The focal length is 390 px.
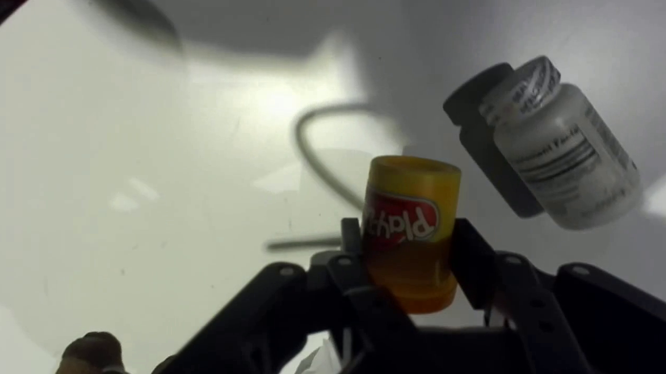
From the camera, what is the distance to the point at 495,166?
233 mm

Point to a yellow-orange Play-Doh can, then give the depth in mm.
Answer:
(413, 261), 149 mm

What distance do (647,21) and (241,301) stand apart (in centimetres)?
25.1

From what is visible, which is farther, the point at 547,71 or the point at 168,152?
the point at 168,152

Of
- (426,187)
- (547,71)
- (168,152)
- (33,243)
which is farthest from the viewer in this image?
(33,243)

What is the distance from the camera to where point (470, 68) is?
0.222 meters

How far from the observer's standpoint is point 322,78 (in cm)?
23.1

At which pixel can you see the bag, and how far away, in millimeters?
(319, 361), 271 millimeters

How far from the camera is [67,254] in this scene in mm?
276

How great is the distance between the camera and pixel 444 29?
0.218 m

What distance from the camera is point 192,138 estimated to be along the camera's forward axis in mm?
247

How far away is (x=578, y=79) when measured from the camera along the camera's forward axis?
0.218 meters

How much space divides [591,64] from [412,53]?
9.9 cm

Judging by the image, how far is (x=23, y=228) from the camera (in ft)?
0.903

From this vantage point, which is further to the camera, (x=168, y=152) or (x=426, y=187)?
(x=168, y=152)

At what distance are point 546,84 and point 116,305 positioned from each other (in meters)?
0.309

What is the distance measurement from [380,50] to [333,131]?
0.179 ft

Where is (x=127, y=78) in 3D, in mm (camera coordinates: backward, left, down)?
(-243, 129, -68)

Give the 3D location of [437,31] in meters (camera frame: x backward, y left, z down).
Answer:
(-0.219, -0.059, -0.088)
